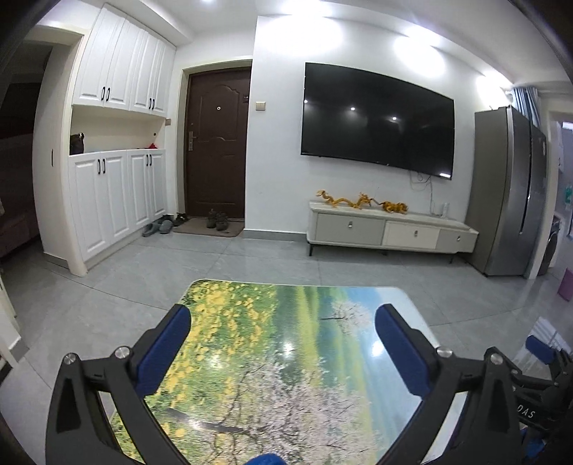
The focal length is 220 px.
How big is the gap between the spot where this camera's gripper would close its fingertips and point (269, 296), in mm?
407

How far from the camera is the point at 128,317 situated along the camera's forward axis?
3.137ft

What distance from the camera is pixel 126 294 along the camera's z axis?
1127 mm

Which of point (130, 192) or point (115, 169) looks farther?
point (130, 192)

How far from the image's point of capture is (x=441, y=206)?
1890mm

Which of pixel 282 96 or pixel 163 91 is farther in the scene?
pixel 163 91

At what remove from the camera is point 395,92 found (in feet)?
4.843

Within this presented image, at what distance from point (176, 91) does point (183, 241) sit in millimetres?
1878

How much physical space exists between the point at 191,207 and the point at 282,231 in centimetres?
141.7

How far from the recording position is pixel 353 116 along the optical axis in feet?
5.292

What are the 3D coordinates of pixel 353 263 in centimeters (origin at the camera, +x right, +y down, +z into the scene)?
(58.5, 18.7, 177.6)

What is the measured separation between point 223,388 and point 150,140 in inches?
113.32

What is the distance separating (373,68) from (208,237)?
2348mm

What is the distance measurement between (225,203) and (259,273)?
56.80 inches

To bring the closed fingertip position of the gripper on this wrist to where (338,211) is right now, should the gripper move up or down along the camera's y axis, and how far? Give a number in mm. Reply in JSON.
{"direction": "up", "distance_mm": 268}

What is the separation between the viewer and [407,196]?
1894 millimetres

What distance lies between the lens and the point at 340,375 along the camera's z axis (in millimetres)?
312

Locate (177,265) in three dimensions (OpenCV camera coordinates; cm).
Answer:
(-82.5, 19.0, 156.0)

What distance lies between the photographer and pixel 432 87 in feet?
4.692

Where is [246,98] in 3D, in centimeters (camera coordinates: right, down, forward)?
(-44.6, -170.8, 220.7)

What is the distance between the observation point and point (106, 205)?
1440mm

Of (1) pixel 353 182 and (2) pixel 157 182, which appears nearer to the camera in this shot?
(1) pixel 353 182

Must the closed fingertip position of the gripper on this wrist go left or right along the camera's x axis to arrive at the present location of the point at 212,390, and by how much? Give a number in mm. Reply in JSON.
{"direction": "left", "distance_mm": 111}

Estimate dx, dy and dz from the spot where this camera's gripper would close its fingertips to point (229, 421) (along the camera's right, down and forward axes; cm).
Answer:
(-7.5, 21.8, 9.3)

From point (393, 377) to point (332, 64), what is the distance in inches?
84.73
